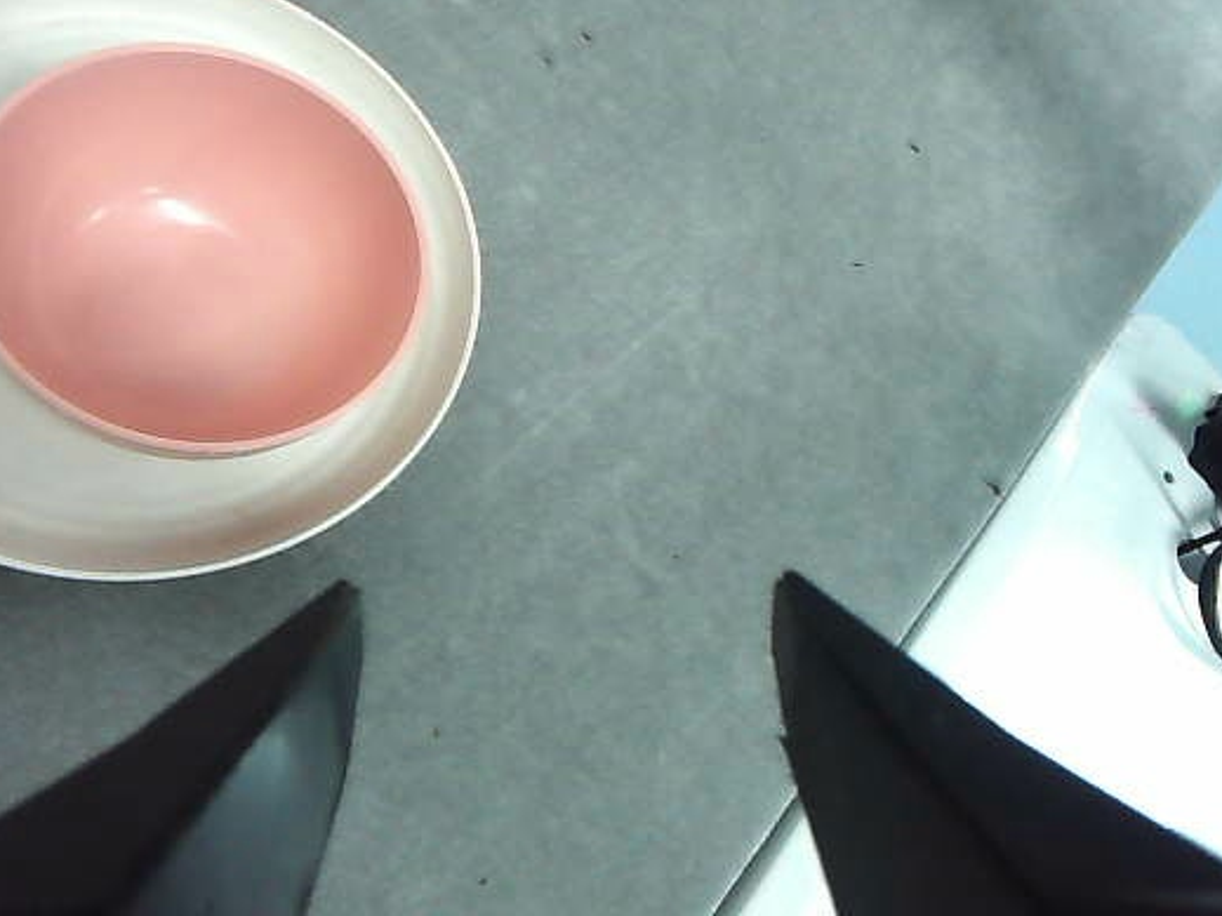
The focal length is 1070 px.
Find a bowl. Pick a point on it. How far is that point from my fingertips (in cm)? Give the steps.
Where the fingertips would meet: at (579, 609), depth ≈ 12.3 cm
Bowl: at (184, 234), depth ≈ 33.5 cm
Forward = object depth - fingertip depth = 33.5 - 12.3 = 21.2 cm
Right of the fingertips ≈ -12.2 cm
Down from the fingertips ≈ -6.7 cm
Total distance = √(forward² + right² + down²) = √(21.2² + (-12.2)² + (-6.7)²) = 25.4 cm
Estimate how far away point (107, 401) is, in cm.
30.2
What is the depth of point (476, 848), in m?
0.310
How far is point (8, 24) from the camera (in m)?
0.296
